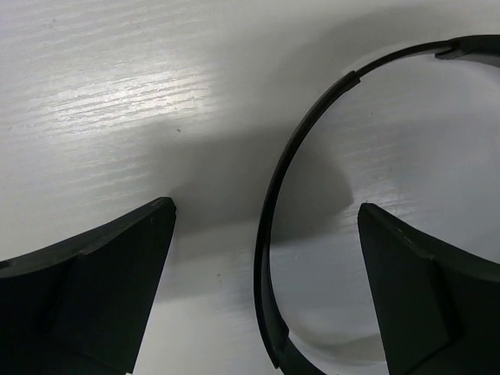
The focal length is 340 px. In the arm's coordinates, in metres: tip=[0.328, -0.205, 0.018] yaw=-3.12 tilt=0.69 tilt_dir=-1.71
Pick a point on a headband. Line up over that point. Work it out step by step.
Headband: pixel (262, 254)
Going straight down, the gripper lands at: (263, 204)
Offset right in the image ~ 0.000 m
Offset up in the image ~ -0.022 m
Image right, in the arm's axes = (cos(yaw), sin(yaw)) = (cos(-3.12), sin(-3.12)) = (-1.000, -0.022)
Image up, in the arm's axes = (-sin(yaw), cos(yaw)) = (0.022, -1.000)
Move = offset right * image right + offset up * image up = 0.000 * (-1.000, -0.022) + (-0.022) * (0.022, -1.000) = (0.000, 0.022) m
Goal = tip + move = (0.328, -0.205) + (0.000, 0.022) = (0.328, -0.183) m
Length of the move = sqrt(0.000**2 + 0.022**2) = 0.022 m
Lined up before the move (within 0.02 m)? 0.022 >= 0.02, so no
